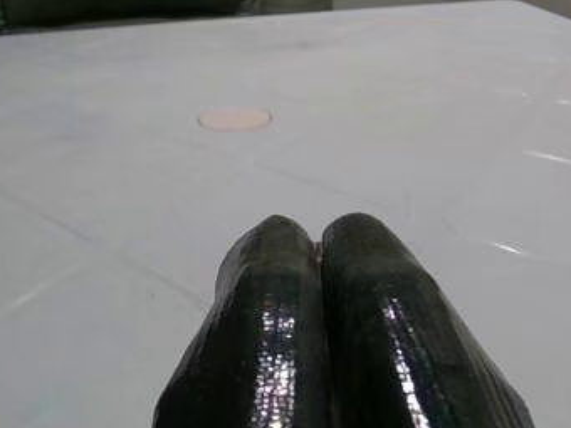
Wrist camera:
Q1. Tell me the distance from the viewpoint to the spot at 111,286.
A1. 0.25 metres.

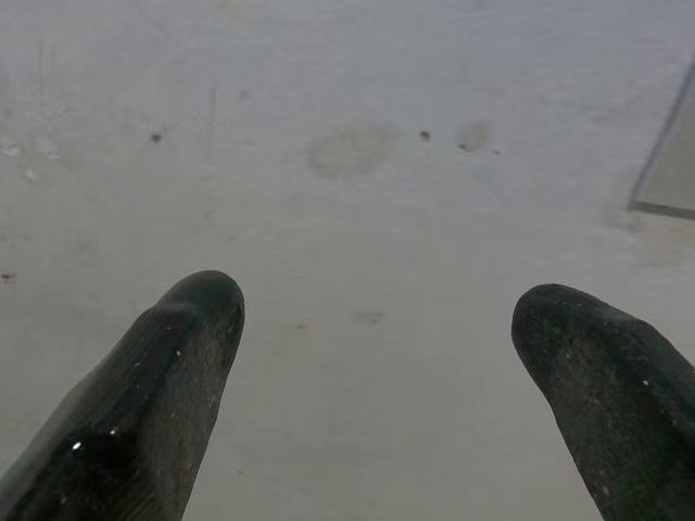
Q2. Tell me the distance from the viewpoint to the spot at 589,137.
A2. 0.33 metres.

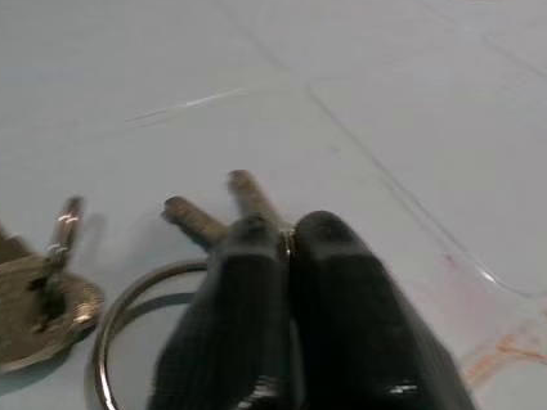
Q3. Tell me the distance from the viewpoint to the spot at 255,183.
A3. 0.14 metres.

